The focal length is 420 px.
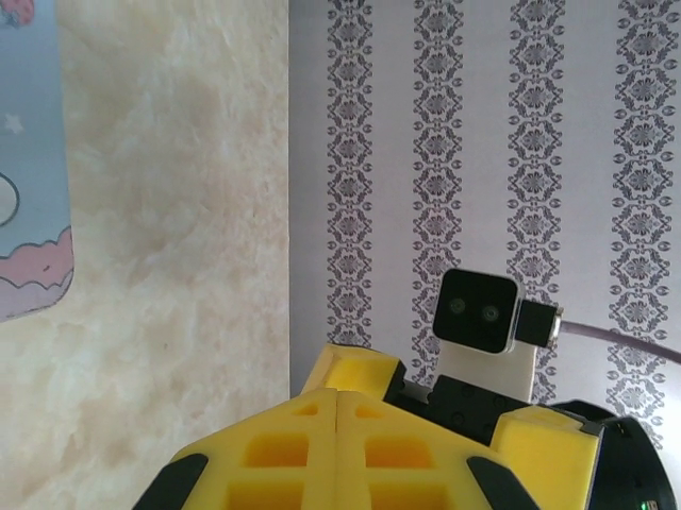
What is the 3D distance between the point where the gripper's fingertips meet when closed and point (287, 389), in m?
0.524

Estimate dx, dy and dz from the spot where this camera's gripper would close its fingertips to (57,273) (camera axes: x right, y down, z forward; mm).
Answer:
(-94, -29, 47)

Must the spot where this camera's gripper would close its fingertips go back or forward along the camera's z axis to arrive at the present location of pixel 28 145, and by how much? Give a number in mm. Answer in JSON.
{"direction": "forward", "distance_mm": 35}

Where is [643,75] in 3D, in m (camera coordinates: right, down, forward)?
(0.412, -0.243, 0.550)

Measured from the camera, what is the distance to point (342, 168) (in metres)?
0.652

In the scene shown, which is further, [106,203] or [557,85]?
[557,85]

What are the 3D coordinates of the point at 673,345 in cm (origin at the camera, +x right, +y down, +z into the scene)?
(45.2, 11.6, 55.1)

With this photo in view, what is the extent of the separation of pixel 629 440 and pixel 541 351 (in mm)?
384

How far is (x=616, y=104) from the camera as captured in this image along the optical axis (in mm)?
558

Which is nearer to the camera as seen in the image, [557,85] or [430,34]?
[557,85]

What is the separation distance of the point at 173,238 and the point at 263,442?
0.935 feet

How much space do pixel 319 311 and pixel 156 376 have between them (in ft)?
1.225

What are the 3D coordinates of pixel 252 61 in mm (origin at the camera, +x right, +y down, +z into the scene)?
(-91, -222, 467)

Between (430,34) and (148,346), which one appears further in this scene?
(430,34)

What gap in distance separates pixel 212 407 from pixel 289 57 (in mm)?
537

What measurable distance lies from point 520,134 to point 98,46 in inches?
20.94

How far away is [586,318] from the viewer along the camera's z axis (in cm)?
57.6

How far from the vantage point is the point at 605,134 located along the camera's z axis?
0.563 meters

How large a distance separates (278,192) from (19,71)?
1.404ft

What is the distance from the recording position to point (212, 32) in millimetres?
380

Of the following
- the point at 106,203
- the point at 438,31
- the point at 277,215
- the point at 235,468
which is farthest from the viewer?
the point at 438,31

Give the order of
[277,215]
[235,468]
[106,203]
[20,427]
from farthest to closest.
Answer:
1. [277,215]
2. [106,203]
3. [20,427]
4. [235,468]

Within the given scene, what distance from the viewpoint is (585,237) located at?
0.573 meters

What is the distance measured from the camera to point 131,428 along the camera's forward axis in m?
0.283

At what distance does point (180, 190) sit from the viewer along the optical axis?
33.6 centimetres

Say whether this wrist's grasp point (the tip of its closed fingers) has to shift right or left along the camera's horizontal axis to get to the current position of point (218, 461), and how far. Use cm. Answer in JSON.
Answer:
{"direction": "left", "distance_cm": 1.8}

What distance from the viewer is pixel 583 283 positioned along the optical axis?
575mm
